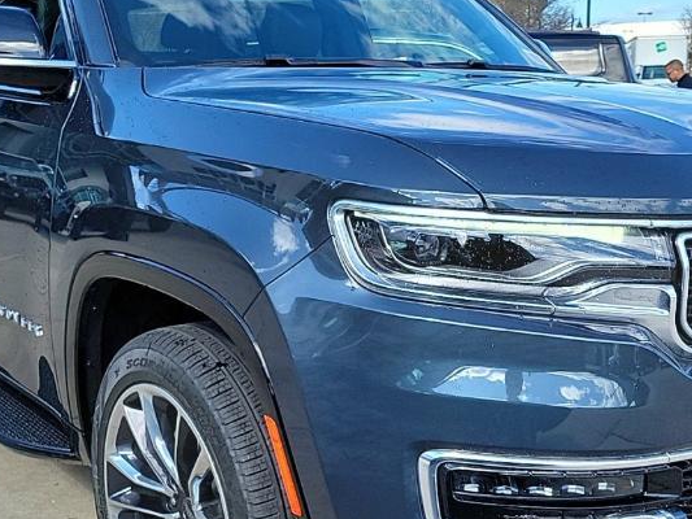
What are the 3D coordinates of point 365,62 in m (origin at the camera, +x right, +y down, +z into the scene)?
(0.06, -0.58, 3.09)

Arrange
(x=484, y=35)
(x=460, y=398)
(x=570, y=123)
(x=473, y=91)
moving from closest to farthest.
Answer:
1. (x=460, y=398)
2. (x=570, y=123)
3. (x=473, y=91)
4. (x=484, y=35)

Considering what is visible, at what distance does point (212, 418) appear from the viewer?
2148 mm

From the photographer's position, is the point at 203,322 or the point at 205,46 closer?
the point at 203,322

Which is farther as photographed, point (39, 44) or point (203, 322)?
point (39, 44)

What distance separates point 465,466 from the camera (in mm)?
1796

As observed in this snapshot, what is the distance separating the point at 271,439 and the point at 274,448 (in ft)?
0.06

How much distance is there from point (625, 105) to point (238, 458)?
113 cm

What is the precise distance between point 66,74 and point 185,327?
83 centimetres

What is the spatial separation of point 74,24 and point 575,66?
21.9 ft

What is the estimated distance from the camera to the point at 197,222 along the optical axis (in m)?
2.16

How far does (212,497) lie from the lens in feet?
7.57

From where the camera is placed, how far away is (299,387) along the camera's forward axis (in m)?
1.91

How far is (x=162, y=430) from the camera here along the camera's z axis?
7.91 ft

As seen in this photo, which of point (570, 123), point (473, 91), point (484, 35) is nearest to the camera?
point (570, 123)

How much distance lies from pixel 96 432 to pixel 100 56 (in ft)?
3.21

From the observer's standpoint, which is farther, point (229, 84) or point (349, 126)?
point (229, 84)

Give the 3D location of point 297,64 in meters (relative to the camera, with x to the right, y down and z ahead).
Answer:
(-0.13, -0.55, 2.96)

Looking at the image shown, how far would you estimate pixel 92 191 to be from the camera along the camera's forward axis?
2.53 m

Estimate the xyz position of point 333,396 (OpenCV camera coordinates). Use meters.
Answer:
(-0.02, 0.25, 1.86)

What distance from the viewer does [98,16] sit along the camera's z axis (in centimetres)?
287

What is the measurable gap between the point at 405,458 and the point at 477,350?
23 cm

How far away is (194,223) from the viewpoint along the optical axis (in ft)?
7.12
